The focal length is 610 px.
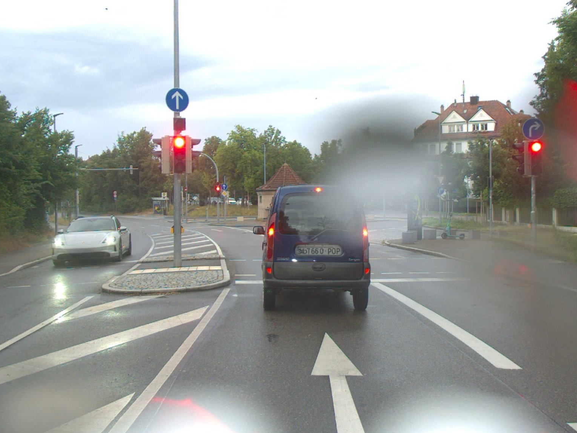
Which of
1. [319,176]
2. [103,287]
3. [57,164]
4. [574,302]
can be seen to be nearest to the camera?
[574,302]

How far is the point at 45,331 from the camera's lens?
8358 mm

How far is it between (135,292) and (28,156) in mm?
17809

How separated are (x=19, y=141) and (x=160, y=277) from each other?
616 inches

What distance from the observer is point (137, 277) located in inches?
510

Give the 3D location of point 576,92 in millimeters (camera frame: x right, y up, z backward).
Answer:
(8209, 3386, -16945)

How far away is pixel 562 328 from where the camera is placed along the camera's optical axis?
25.7ft

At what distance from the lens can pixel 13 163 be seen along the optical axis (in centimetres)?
2508

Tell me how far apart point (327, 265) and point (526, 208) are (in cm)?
4065

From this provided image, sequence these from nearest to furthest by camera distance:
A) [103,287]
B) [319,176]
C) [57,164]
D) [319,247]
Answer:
[319,247] < [103,287] < [57,164] < [319,176]

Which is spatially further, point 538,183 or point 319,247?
point 538,183

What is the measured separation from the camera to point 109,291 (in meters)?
11.5

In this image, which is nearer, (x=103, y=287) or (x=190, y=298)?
(x=190, y=298)

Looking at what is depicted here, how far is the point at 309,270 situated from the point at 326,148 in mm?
71407

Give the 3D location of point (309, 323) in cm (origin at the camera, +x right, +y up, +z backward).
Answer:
(28, -139, -826)

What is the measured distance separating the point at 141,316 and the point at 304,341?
2419 millimetres

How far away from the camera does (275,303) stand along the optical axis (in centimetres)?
902

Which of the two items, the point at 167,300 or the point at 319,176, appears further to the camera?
the point at 319,176

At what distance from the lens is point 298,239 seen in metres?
8.74

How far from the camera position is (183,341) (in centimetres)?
718

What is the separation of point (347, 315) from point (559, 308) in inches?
137

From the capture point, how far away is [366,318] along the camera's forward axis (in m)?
8.65

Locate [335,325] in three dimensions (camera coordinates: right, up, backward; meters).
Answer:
(0.62, -1.37, -8.04)
